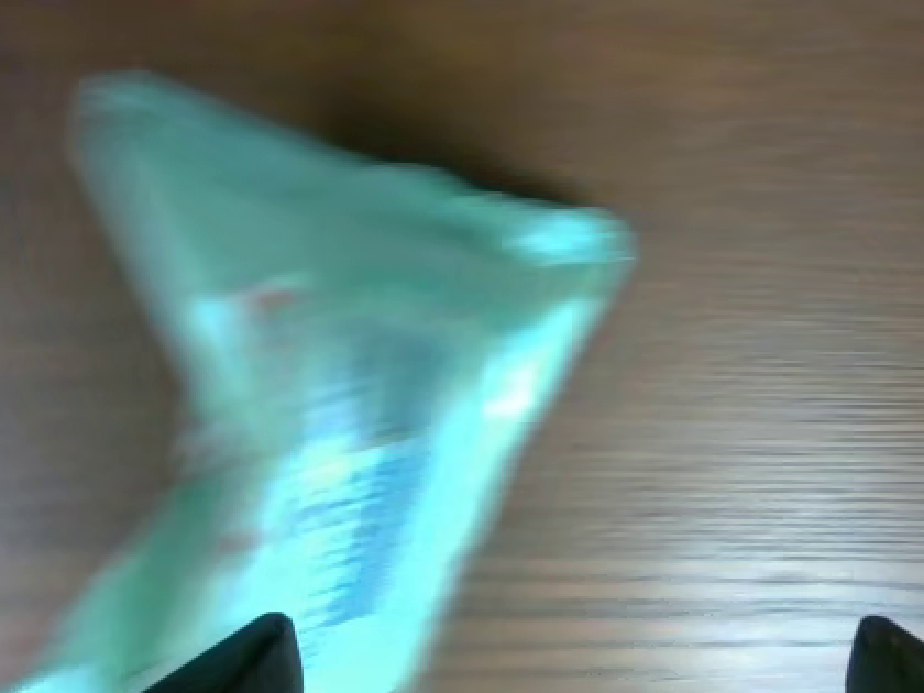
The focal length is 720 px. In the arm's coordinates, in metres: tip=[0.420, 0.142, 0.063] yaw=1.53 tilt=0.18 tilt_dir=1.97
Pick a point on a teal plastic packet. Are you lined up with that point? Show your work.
Teal plastic packet: at (379, 298)
Spot straight below the gripper: (517, 448)
Gap right in the picture ≈ -0.025 m
Gap up in the picture ≈ 0.038 m
Picture right, in the arm's axes = (cos(yaw), sin(yaw)) = (cos(1.53), sin(1.53)) = (0.041, 0.999)
Picture up, in the arm's axes = (-sin(yaw), cos(yaw)) = (-0.999, 0.041)
Move = gap right × picture right + gap up × picture up = -0.025 × (0.041, 0.999) + 0.038 × (-0.999, 0.041) = (-0.039, -0.023) m
New position = tip + move = (0.420, 0.142) + (-0.039, -0.023) = (0.381, 0.119) m
Distance to move = √((-0.039)² + (-0.023)²) = 0.045 m
Lined up (within 0.02 m)? 0.045 ≥ 0.02, so no
